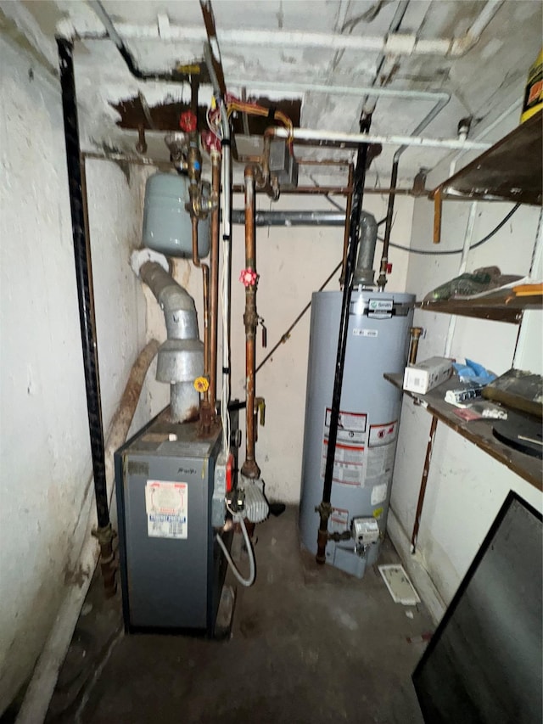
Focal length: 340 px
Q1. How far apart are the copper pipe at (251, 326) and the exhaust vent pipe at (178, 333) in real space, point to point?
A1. 25.5 cm

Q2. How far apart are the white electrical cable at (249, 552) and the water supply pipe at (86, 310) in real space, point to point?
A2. 94.5 cm

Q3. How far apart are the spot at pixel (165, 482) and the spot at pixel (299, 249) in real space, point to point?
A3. 116.2 cm

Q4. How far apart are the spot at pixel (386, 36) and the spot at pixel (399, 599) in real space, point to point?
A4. 176.6 cm

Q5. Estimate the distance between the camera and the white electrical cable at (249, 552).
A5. 115.4 cm

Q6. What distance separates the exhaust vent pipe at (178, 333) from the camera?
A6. 119.6 cm

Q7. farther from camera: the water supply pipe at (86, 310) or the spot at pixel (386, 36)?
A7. the water supply pipe at (86, 310)

